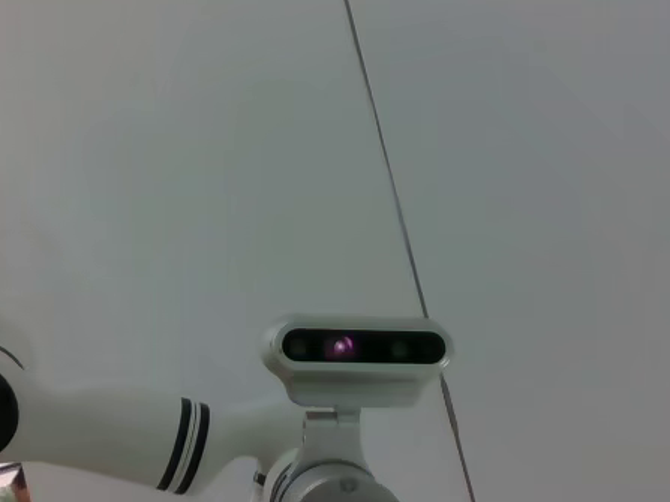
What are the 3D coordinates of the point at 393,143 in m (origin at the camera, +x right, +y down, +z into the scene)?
(0.048, -0.090, 0.758)

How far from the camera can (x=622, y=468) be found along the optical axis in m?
0.75

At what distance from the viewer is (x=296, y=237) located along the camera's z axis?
76.2cm

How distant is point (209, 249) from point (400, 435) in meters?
0.22

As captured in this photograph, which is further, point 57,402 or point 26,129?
point 26,129

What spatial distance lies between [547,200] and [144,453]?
1.300 feet

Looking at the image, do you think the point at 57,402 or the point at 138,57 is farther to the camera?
the point at 138,57

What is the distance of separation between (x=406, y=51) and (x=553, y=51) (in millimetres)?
119

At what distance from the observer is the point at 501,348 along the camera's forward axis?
2.474 feet

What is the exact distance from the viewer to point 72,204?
2.522ft

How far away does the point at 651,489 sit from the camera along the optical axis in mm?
752

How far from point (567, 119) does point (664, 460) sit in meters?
0.29

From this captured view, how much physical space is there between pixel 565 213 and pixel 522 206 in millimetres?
36

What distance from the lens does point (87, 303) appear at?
0.77m

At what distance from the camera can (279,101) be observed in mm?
763

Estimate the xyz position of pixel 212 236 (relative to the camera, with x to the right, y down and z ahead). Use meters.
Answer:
(-0.104, -0.013, 0.765)

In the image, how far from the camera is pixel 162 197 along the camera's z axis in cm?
76.6

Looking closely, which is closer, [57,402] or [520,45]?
[57,402]

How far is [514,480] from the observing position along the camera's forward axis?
0.75 metres

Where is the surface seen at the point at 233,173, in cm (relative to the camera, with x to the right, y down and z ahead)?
(-8.6, -6.6, 76.5)

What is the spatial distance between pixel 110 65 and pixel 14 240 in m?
0.17
